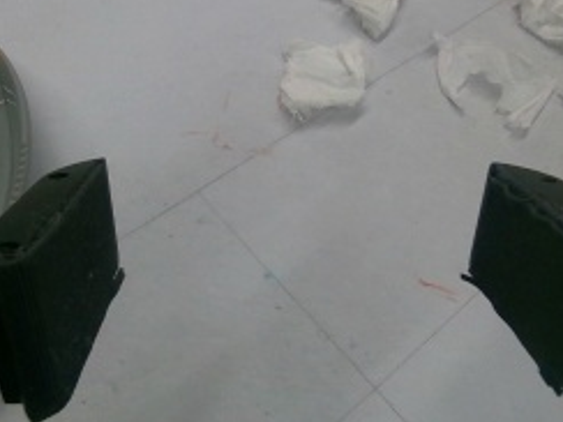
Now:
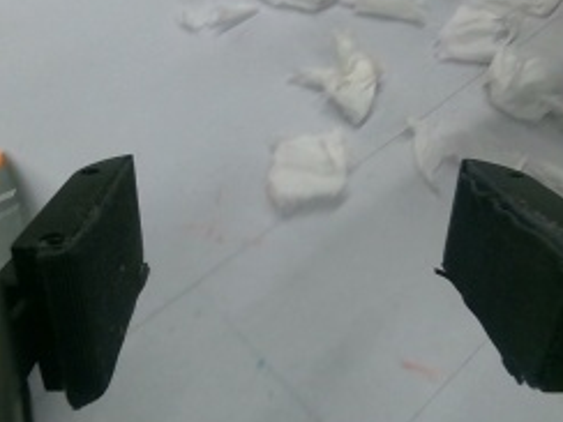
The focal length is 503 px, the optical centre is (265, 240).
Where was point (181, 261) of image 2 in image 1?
[182, 167]
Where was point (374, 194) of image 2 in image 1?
[394, 110]
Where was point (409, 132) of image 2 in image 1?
[433, 49]
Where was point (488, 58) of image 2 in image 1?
out of view
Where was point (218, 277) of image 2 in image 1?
[222, 185]
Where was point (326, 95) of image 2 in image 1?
[344, 7]
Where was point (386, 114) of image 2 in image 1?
[409, 29]
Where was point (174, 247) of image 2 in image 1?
[175, 152]
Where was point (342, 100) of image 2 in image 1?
[363, 10]
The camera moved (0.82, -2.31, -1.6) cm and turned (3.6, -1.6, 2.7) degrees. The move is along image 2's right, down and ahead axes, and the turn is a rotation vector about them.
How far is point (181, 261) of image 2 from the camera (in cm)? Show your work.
In image 1: (182, 167)
Lens distortion: small
Corrected for the turn = (182, 167) rotated by (-3.6, 1.6, -2.7) degrees = (194, 203)
Disparity in y = 203 - 261 = -58 px
Pixels from centre = 203 - 240 = -37 px
Depth = (focal length * move down - pixels from centre * move ahead) / disparity = (503 * (-2.31) - (-37) * (-1.6)) / (-58) = (-1161.93 - 59.2) / (-58) = -1221.13 / (-58) = 21.1 cm
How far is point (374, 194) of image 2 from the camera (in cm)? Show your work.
In image 1: (394, 110)
Lens distortion: small
Corrected for the turn = (394, 110) rotated by (-3.6, 1.6, -2.7) degrees = (402, 136)
Disparity in y = 136 - 194 = -58 px
Pixels from centre = 136 - 240 = -104 px
Depth = (focal length * move down - pixels from centre * move ahead) / disparity = (503 * (-2.31) - (-104) * (-1.6)) / (-58) = (-1161.93 - 166.4) / (-58) = -1328.33 / (-58) = 22.9 cm
